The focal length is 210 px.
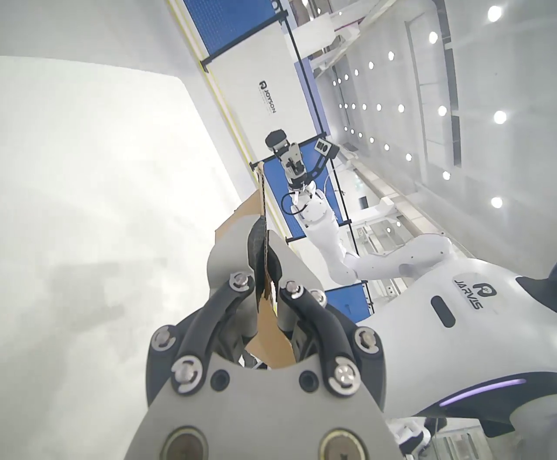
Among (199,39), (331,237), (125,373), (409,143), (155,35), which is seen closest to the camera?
(125,373)

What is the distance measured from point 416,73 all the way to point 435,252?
6.175m

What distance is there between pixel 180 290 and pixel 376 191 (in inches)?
297.07

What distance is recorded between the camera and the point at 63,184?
0.243m

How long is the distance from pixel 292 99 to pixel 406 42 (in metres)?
4.095

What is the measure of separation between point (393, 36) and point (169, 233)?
23.120 ft

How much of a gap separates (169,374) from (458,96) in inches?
237.79

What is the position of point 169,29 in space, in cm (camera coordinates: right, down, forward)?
(-101.3, -213.4, 201.2)

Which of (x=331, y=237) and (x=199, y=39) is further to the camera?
(x=199, y=39)

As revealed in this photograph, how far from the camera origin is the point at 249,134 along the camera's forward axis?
9.931 ft

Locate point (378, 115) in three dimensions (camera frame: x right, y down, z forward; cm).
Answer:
(346.5, -364.6, 622.8)

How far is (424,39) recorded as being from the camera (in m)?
3.895

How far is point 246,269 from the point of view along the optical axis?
4.01 inches

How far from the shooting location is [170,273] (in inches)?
14.69

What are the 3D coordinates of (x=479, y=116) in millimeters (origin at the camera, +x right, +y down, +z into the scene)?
(4012, -2204, 3563)

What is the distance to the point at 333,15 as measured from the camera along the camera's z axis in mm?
4138

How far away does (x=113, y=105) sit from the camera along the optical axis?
348 millimetres

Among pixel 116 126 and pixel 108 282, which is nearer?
pixel 108 282

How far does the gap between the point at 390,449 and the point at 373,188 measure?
7772 millimetres

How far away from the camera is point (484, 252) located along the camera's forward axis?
13.893ft

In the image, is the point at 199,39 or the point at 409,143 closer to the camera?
the point at 199,39

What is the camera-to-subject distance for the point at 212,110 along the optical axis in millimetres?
2480

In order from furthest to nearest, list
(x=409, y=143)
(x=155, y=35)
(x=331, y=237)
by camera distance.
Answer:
(x=409, y=143)
(x=155, y=35)
(x=331, y=237)
